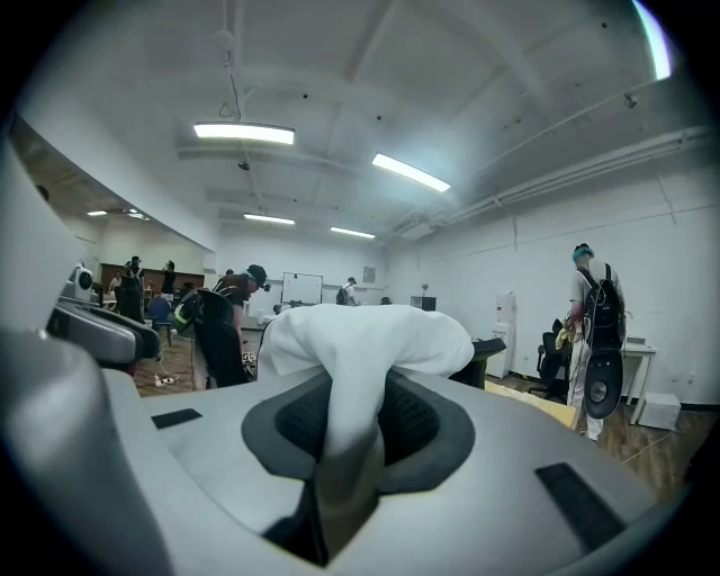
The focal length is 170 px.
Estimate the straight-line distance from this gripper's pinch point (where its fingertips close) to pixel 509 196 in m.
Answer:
3.406

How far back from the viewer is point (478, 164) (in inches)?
99.52

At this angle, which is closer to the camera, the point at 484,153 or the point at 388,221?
the point at 484,153

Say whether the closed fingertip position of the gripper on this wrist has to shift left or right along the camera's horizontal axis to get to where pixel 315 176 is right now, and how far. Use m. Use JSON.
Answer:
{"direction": "left", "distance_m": 0.993}

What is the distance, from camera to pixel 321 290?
5.599 m

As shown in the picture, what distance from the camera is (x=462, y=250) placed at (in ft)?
11.478

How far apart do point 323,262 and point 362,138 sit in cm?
391.0

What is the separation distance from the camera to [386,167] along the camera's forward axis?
6.746 feet

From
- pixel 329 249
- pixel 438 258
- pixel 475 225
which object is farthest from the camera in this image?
pixel 329 249

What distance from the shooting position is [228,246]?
4.650 metres

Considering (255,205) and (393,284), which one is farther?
(393,284)

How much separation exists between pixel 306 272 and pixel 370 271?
2274mm

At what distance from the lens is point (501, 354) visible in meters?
2.226

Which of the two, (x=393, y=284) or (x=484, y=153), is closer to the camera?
(x=484, y=153)

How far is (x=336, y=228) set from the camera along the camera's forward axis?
4.676 meters

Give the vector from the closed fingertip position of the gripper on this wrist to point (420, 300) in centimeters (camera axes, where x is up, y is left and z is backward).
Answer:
(-28.7, -126.5, -341.1)

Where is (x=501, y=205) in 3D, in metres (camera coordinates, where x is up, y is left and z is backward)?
(1.374, -2.404, -2.279)

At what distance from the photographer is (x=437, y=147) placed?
2.418 m

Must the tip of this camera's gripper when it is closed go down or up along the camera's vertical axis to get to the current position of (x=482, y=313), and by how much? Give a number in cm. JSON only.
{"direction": "down", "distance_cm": 51.2}

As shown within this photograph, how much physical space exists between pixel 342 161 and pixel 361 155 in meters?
0.422

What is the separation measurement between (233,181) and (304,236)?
8.924ft

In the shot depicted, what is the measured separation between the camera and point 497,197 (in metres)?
2.164

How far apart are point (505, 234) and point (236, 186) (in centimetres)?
608.1

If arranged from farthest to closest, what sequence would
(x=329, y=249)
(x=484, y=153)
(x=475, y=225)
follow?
(x=329, y=249) → (x=475, y=225) → (x=484, y=153)

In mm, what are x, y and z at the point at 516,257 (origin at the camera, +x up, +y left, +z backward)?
(496, -2748, -2366)

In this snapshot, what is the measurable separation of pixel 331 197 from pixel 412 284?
3.410m

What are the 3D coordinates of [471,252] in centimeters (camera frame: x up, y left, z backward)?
(70.6, -239.8, -328.1)
